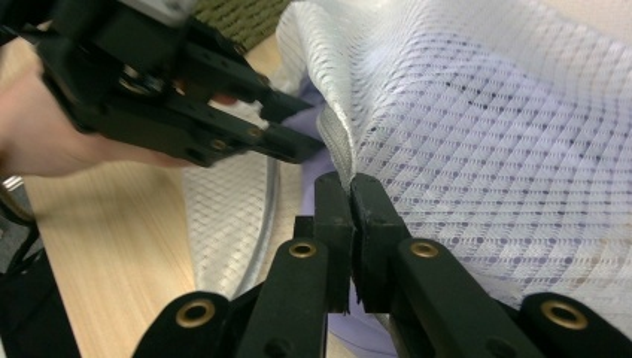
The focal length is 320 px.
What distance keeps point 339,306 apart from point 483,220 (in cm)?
11.7

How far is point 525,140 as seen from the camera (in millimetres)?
182

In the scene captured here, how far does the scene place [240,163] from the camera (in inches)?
9.61

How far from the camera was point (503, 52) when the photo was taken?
0.206 metres

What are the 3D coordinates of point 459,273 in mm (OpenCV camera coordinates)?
(28, 18, 62)

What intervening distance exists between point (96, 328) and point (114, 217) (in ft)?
0.265

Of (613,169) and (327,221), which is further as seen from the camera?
(613,169)

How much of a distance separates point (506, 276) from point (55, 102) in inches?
8.30

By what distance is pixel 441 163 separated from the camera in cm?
17.7

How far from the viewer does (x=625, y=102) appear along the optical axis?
18.9 centimetres

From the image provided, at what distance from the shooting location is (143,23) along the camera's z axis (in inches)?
4.37

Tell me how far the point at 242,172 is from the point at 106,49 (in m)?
0.131

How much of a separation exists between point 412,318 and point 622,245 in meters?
0.151

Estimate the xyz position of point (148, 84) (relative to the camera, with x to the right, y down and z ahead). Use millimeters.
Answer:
(-70, -41, 136)

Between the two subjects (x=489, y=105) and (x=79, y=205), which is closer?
(x=489, y=105)

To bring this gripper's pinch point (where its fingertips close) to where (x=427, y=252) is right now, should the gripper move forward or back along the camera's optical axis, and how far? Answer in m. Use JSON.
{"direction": "back", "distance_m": 0.043}

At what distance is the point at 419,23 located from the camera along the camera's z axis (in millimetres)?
205

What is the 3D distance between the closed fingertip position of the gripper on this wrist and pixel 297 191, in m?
0.114

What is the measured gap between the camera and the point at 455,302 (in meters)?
0.054

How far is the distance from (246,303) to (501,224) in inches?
5.73

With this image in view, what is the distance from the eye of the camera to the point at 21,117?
6.02 inches

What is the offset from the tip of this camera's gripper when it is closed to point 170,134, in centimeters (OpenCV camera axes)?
(-7.5, -2.9, 3.5)

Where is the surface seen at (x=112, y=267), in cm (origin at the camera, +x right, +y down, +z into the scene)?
(-14.5, 6.3, 23.1)

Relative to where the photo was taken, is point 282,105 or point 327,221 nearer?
point 327,221

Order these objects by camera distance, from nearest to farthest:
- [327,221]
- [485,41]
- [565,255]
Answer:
1. [327,221]
2. [565,255]
3. [485,41]

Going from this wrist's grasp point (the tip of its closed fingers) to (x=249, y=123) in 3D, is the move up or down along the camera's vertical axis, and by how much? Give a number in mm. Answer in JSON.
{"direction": "up", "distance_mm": 38}

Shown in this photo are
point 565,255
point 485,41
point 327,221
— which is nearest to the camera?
point 327,221
